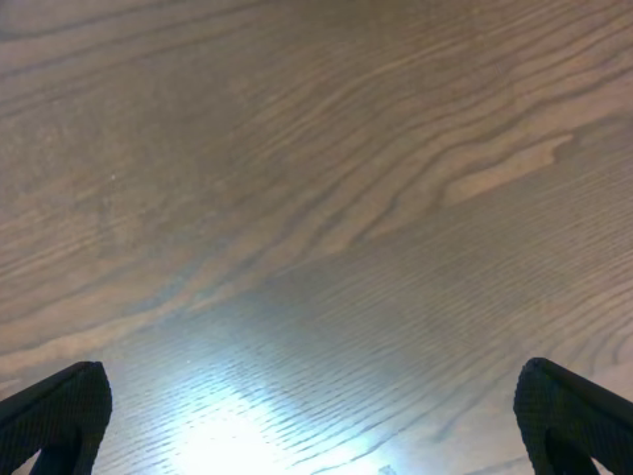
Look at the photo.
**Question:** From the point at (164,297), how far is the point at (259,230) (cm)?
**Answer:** 9.2 centimetres.

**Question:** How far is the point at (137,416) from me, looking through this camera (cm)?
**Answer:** 33.9 centimetres.

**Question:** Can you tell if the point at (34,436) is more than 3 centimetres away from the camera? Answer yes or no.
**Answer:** Yes.

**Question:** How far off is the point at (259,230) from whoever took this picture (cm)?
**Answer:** 33.8 centimetres.

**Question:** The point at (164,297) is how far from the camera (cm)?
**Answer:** 33.6 centimetres.

